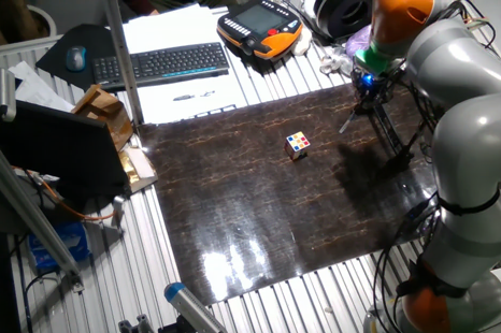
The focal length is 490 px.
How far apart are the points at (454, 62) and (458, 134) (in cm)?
17.3
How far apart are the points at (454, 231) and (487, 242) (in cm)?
5.8
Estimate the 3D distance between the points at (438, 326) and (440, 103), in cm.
43.0
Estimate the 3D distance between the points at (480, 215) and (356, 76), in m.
0.619
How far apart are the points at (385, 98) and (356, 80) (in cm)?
10.0
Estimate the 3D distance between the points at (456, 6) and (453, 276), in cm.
54.4
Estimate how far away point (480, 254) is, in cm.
87.5
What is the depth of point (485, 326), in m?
0.971
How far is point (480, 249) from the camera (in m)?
0.870
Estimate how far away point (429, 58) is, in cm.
88.7
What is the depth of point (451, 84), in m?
0.872
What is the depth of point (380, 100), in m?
1.312
